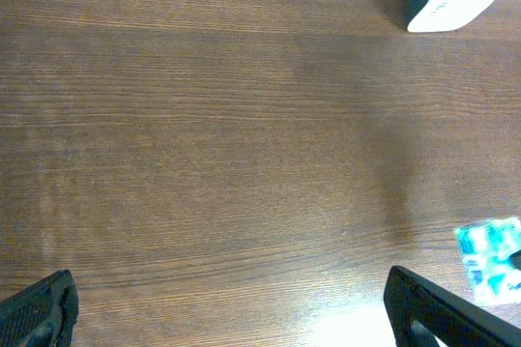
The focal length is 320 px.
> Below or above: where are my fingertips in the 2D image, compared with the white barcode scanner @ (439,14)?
below
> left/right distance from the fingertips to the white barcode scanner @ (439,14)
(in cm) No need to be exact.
right 25 centimeters
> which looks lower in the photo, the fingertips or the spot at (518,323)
the spot at (518,323)
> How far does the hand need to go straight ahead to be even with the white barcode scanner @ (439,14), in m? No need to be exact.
0.35 meters
